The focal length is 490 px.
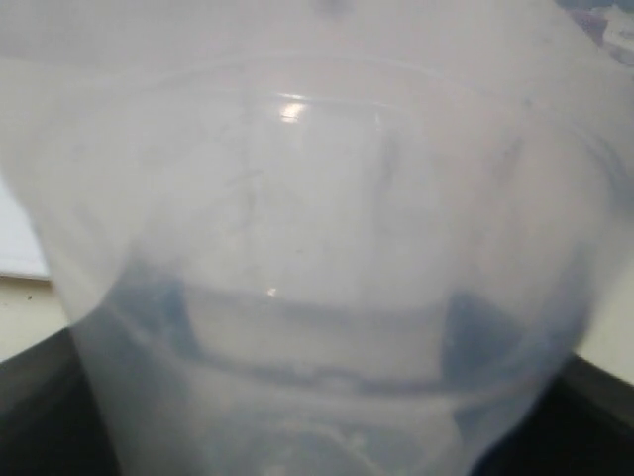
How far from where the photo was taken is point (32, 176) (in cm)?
23.8

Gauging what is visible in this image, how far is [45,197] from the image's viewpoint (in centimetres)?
22.8

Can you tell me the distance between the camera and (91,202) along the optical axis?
0.227 metres

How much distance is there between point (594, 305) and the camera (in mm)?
216

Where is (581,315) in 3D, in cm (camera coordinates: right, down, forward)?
(11.3, 4.2, 21.0)

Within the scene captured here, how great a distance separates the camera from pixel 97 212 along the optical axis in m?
0.222

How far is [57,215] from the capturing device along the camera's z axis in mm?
219

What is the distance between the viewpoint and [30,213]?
22.1cm

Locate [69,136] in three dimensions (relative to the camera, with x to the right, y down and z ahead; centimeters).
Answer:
(-13.1, -4.3, 26.3)

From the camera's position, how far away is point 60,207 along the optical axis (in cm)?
22.3

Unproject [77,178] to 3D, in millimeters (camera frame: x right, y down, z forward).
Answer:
(-116, -18, 239)

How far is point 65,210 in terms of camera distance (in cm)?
22.2
